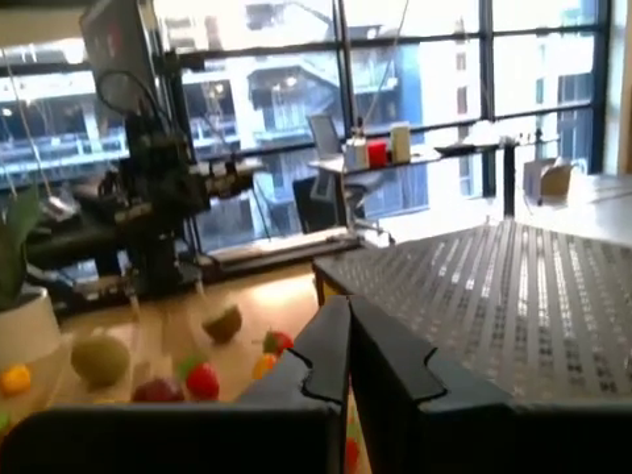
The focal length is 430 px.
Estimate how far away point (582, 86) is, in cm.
436.1
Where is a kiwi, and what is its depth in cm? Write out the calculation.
Pixel: (100, 360)
Endpoints: (100, 335), (100, 386)
Size in the image = 386 - 335 = 51 px
Physical size ≈ 5.6 cm
Depth = focal length × physical size / size in the image = 430 × 5.6 / 51 = 47.2 cm
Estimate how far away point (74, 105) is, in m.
3.170
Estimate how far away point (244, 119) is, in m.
3.549
